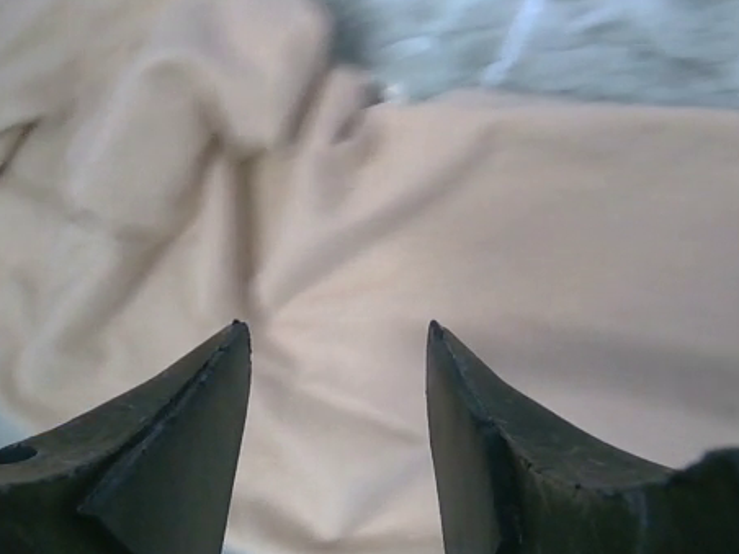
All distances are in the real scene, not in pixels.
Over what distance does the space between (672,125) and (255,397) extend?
0.174 metres

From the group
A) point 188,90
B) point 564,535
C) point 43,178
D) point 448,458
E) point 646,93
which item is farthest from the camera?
point 43,178

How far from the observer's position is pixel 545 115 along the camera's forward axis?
210 millimetres

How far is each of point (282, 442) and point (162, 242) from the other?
89 millimetres

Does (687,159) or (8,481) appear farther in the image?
(687,159)

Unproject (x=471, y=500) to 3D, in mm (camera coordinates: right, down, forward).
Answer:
(14, 30, 88)

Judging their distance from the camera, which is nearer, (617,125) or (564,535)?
(564,535)

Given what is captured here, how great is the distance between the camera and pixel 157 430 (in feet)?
0.284

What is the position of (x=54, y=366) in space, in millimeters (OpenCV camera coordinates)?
(-130, 37, 263)

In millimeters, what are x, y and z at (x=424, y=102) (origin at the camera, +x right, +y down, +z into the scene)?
(19, -59, 217)

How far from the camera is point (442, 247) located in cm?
22.4

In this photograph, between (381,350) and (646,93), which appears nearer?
(646,93)

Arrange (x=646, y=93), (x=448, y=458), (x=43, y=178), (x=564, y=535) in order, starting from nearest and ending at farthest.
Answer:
(x=564, y=535) → (x=448, y=458) → (x=646, y=93) → (x=43, y=178)

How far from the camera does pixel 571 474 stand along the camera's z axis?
6.8 cm

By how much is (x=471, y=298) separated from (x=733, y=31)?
0.116 m

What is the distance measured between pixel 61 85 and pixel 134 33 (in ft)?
0.121

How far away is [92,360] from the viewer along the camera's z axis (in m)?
0.259

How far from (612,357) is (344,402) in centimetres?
9.6

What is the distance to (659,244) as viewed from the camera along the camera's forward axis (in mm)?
209

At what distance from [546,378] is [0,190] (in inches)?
8.87

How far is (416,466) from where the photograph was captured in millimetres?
238

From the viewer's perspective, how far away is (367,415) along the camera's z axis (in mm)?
239

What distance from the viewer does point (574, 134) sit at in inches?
8.24
